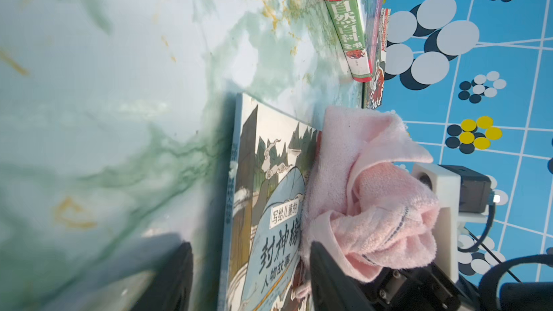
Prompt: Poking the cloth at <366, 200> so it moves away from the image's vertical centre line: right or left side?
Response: left

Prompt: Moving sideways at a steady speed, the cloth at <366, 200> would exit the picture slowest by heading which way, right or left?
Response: left

